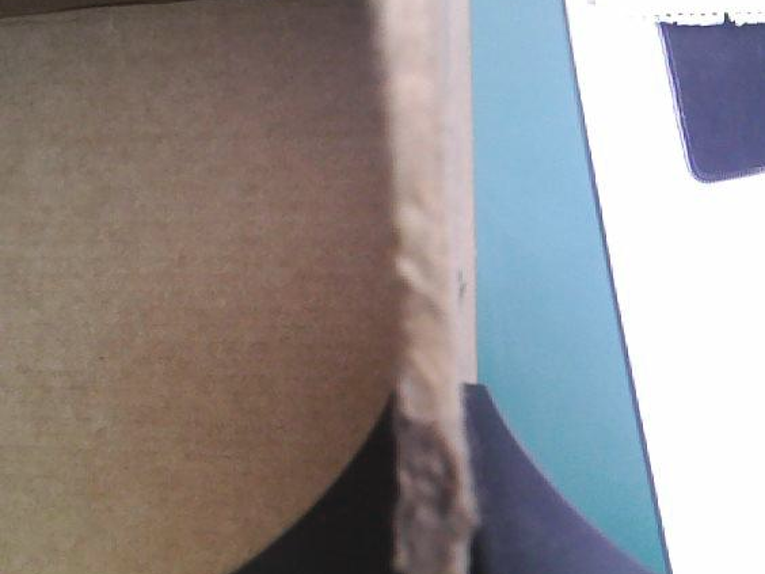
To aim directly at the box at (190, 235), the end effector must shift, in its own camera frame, up.
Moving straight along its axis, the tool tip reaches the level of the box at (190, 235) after 2 inches.
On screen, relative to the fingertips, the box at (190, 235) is higher.
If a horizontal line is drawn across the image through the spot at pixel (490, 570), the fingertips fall above it.
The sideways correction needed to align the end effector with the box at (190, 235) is 2 inches to the left.
